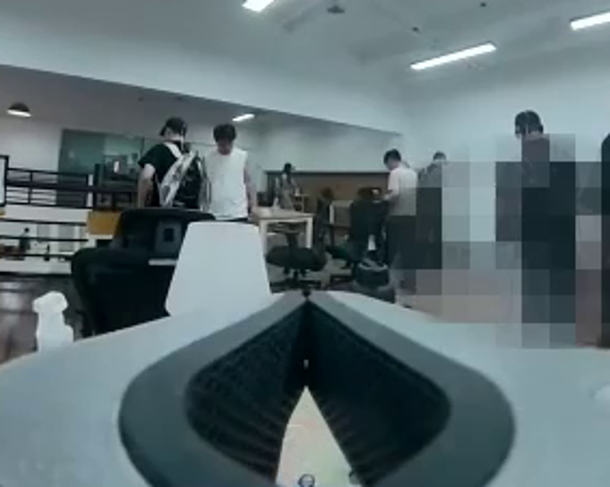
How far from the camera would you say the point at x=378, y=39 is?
approximately 4.19 m
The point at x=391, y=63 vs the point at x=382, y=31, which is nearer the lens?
the point at x=382, y=31
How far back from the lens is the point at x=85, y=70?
approximately 2.69 m
